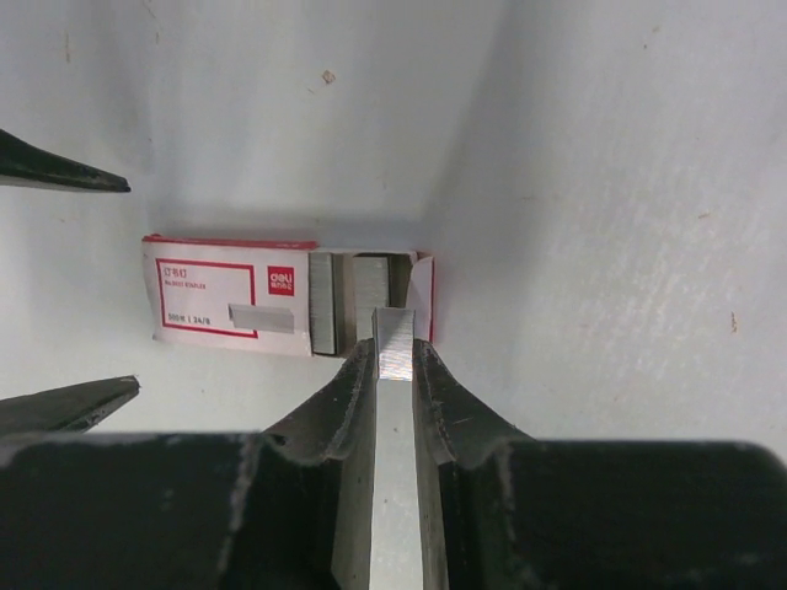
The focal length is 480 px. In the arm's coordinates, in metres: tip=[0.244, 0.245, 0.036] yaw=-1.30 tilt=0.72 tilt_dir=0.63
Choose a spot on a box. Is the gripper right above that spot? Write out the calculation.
Box: pixel (277, 298)
Going straight down, the gripper lands at: (402, 345)
Gap right in the picture ≈ -0.047 m
Gap up in the picture ≈ 0.013 m
Picture right, in the arm's axes = (cos(yaw), sin(yaw)) = (cos(-1.30), sin(-1.30)) = (0.267, -0.964)
Picture up, in the arm's axes = (-sin(yaw), cos(yaw)) = (0.964, 0.267)
Move = gap right · picture right + gap up · picture up = -0.047 · (0.267, -0.964) + 0.013 · (0.964, 0.267) = (0.000, 0.049) m
Target = tip + move = (0.244, 0.245) + (0.000, 0.049) = (0.244, 0.294) m
Distance to move = √(0.000² + 0.049²) = 0.049 m
Lined up (within 0.02 m)? 0.049 ≥ 0.02, so no
